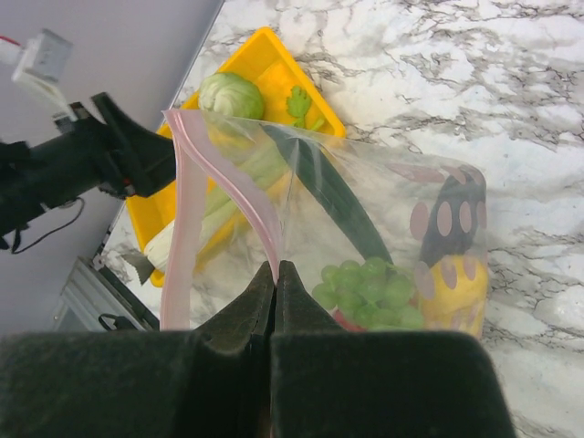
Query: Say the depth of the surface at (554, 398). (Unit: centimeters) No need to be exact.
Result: 35
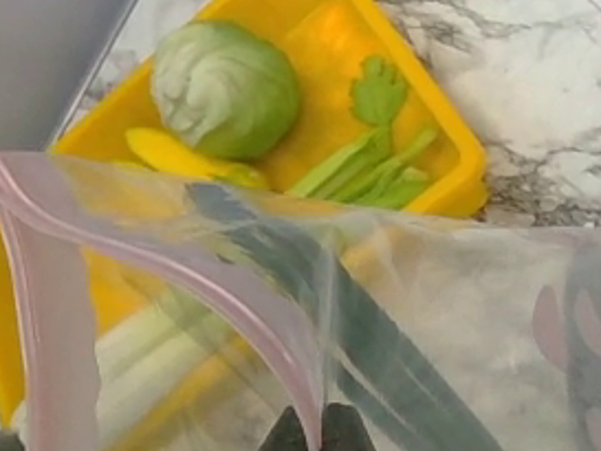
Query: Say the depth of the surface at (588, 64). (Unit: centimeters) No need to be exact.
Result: 53
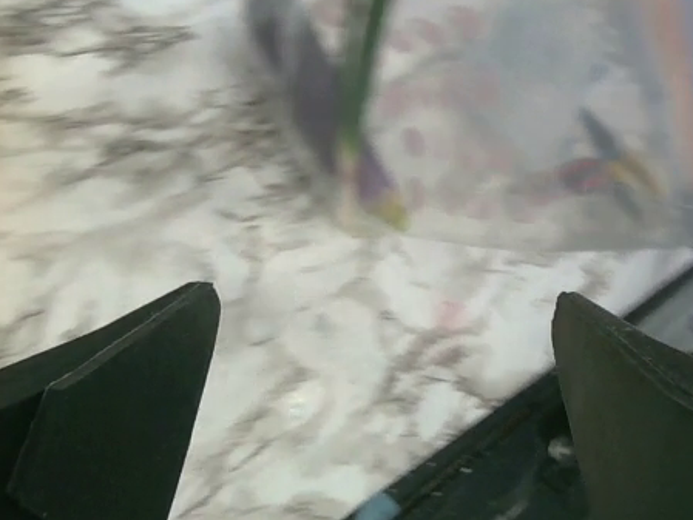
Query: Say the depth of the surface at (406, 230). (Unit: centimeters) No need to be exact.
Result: 53
